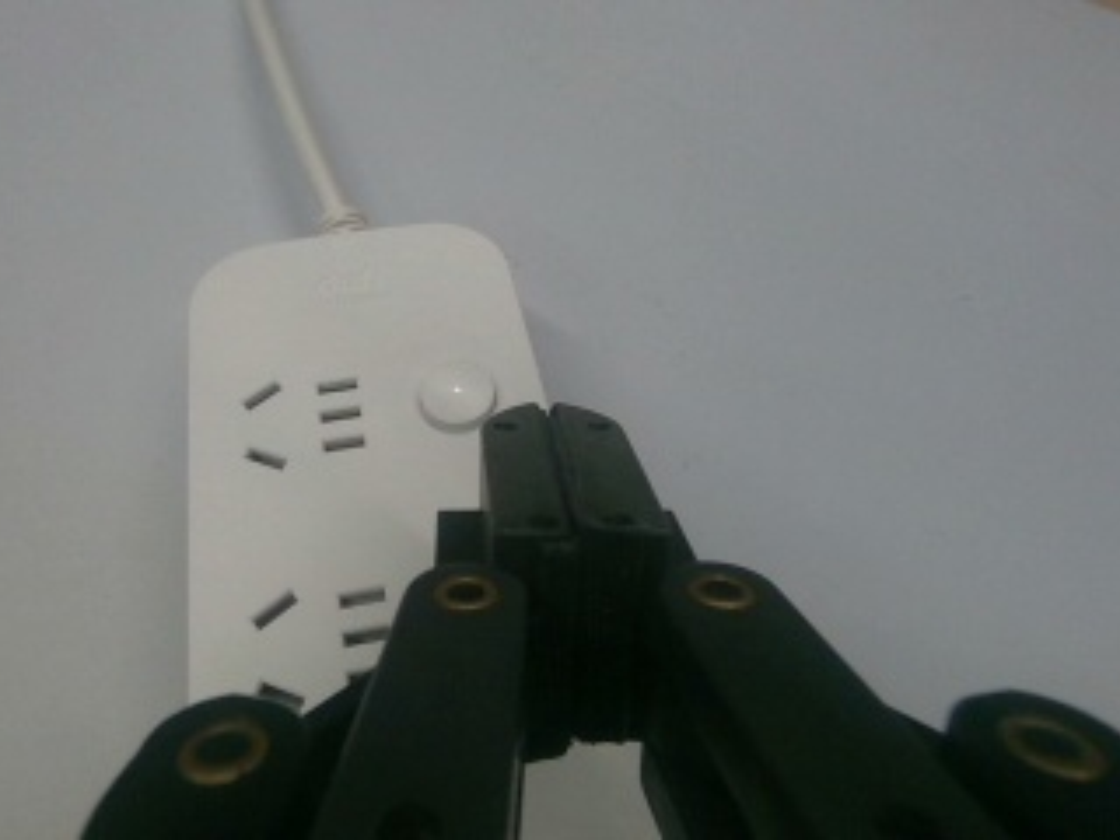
breadth of the round button ... 1.4 centimeters
